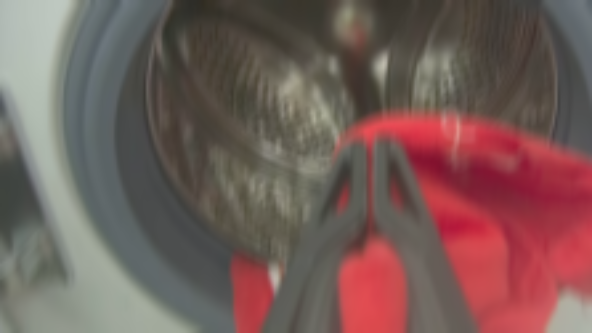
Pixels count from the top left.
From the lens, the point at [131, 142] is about 12.3 inches away.
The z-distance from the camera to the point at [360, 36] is 24.0 inches.
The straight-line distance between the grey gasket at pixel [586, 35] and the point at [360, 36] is 16.5 inches.
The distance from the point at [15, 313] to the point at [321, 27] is 17.4 inches.
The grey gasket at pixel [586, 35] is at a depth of 8.3 inches.
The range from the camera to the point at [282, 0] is 23.2 inches.
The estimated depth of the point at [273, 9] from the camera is 23.5 inches.
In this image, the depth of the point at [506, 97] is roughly 24.7 inches.
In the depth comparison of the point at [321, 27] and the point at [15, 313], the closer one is the point at [15, 313].
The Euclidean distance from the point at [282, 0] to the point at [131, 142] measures 13.8 inches.
